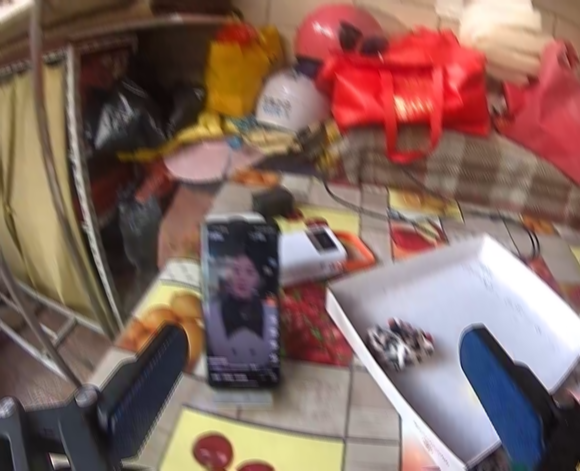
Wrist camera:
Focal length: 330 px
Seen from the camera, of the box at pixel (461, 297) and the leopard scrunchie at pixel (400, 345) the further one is the box.
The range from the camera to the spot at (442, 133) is 69cm.
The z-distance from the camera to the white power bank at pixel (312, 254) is 43cm.
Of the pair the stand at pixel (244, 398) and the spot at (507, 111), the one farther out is the spot at (507, 111).
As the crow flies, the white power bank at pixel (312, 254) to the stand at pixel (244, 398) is 21cm.
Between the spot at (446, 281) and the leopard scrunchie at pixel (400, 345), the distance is 17cm.
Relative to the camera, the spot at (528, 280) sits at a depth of 40cm.
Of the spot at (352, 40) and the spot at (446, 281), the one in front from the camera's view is the spot at (446, 281).
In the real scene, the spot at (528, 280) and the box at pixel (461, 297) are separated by 12cm, point to point.
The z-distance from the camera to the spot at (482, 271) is 46cm.
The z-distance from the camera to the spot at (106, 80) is 82cm.
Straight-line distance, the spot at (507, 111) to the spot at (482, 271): 54cm.
